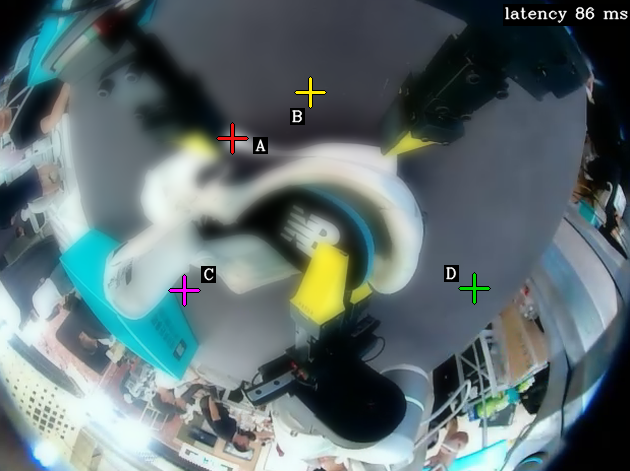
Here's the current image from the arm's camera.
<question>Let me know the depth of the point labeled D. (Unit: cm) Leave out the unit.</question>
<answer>25.1</answer>
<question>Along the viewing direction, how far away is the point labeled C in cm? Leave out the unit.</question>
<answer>35.8</answer>
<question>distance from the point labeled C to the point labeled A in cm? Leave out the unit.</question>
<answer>32.7</answer>
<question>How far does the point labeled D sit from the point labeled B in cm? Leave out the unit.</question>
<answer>33.1</answer>
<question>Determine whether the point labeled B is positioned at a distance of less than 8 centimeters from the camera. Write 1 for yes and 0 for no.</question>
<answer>0</answer>
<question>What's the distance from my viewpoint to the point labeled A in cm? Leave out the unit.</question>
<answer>17.4</answer>
